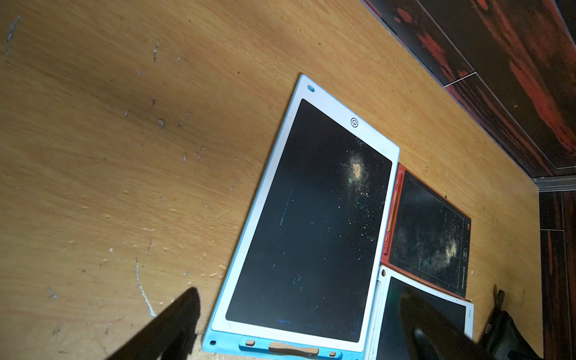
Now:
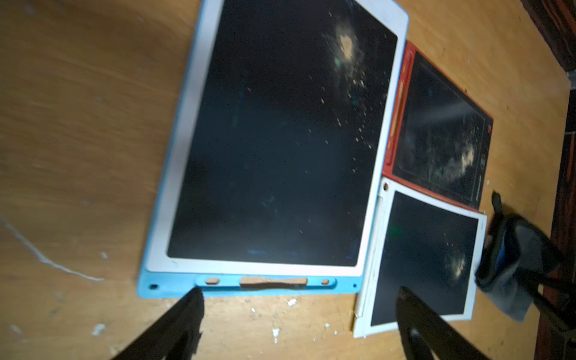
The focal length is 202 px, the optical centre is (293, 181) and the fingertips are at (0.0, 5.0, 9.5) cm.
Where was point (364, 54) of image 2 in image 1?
[368, 174]
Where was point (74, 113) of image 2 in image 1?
[192, 215]
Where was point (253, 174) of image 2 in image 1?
[289, 258]
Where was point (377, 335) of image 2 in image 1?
out of view
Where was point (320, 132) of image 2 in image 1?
[336, 229]
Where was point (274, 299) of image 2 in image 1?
out of view
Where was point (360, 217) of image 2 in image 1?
[363, 297]
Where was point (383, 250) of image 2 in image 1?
[381, 329]
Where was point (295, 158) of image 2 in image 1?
[317, 248]
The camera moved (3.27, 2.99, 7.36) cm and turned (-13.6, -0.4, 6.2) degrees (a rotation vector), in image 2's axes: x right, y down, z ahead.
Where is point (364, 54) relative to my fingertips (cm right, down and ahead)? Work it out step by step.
Match in image 1: (368, 174)
Lens distortion: small, but non-square pixels can throw off triangulation
Depth by eye ≈ 19.9 cm
Right of the camera ≈ 7.0 cm
Down from the camera ≈ -11.7 cm
Offset = (right, down, depth) - fingertips = (7.0, -11.7, 19.9) - (0.0, 5.0, 9.5) = (7.0, -16.7, 10.4) cm
Would closing now pinch that exact spot? no
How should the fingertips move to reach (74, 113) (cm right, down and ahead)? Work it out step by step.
Match in image 1: (192, 215)
Lens distortion: small
Without the rotation = (192, 215) rotated by (13.6, 0.4, -6.2) degrees = (197, 177)
Disparity in x = 197 - 74 = 123 px
Pixels from centre = 197 - 293 = -96 px
Depth = (focal length × move right - pixels from centre × move ahead) / disparity = (202 × 3.27 - (-96) × 7.36) / 123 = (660.54 - (-706.56)) / 123 = 1367.1 / 123 = 11.1 cm
Right of the camera ≈ -12.1 cm
Down from the camera ≈ -3.5 cm
Offset = (right, down, depth) - fingertips = (-12.1, -3.5, 11.1) - (0.0, 5.0, 9.5) = (-12.1, -8.5, 1.6) cm
Would closing now pinch that exact spot? no
